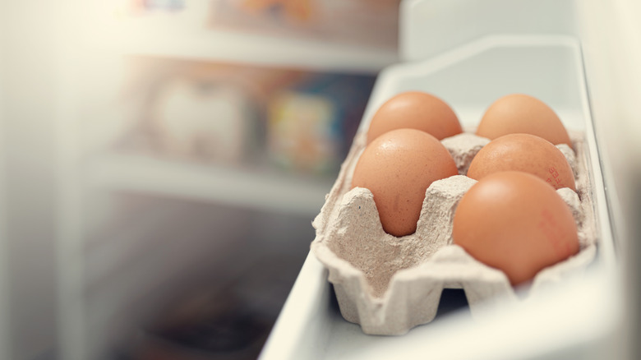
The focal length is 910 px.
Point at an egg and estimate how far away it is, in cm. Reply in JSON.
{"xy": [514, 225], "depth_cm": 32.1}
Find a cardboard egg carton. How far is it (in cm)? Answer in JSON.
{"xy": [427, 252], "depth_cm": 36.7}
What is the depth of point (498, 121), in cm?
41.6
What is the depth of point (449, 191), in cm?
35.9
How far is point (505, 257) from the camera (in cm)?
32.1
